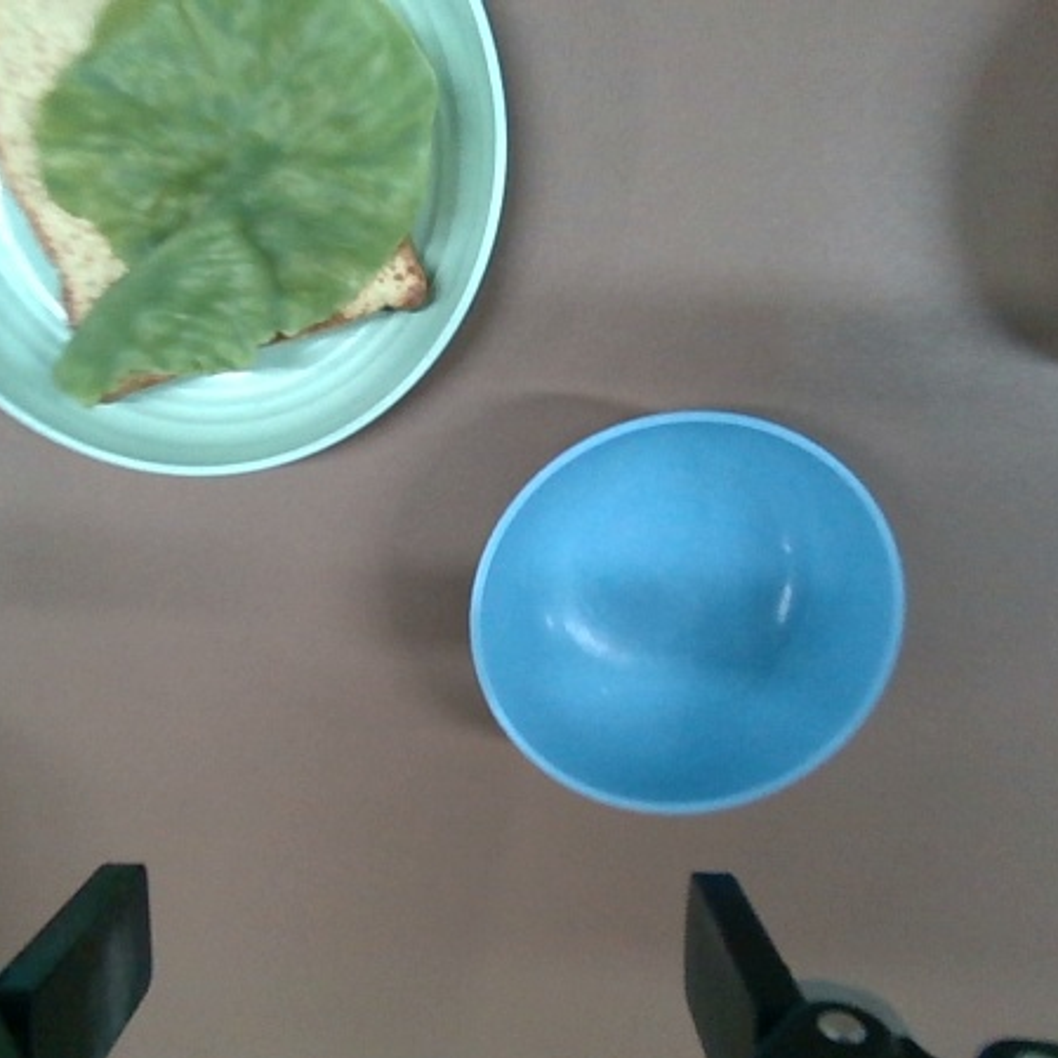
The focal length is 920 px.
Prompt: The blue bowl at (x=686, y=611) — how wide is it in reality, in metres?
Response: 0.134 meters.

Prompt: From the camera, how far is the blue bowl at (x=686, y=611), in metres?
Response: 0.333 meters.

